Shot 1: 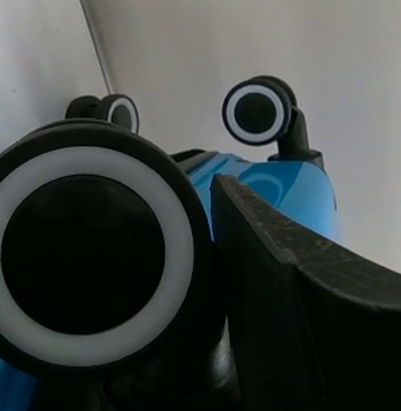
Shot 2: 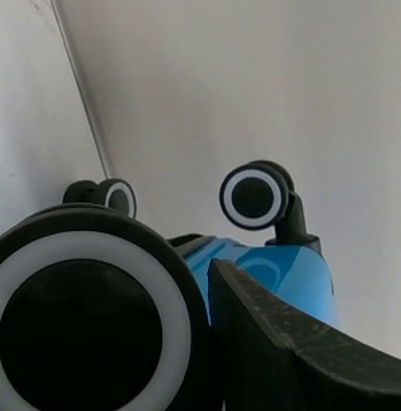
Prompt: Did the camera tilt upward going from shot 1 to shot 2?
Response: yes

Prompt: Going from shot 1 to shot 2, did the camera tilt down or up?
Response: up

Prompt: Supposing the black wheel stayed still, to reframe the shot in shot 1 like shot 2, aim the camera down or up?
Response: up

